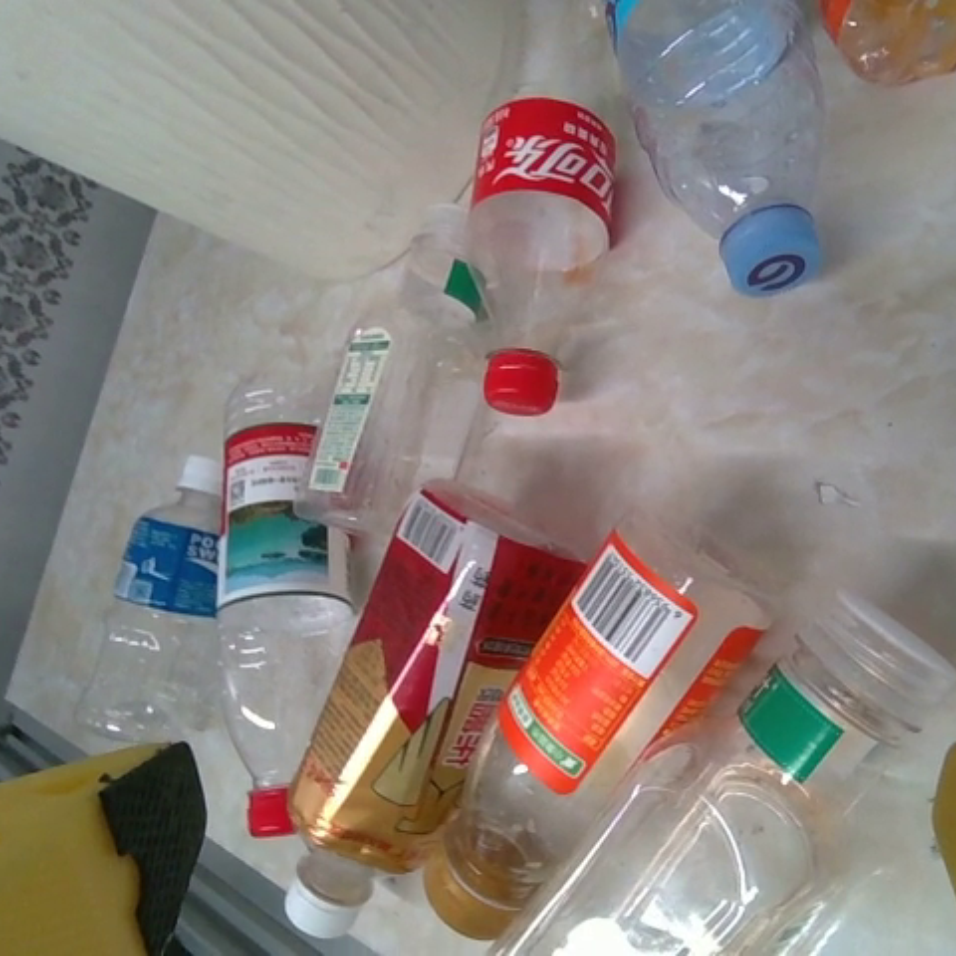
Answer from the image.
Query: In the horizontal range covered by the wide white cap near (202, 473) and the orange-labelled bottle near (897, 40), is the wide white cap near (202, 473) at the left or right end?
Result: left
Query: In a copy of this image mirrored top-to-bottom, is the orange-labelled bottle near (897, 40) to the right or left of the wide white cap near (202, 473)?
Result: right
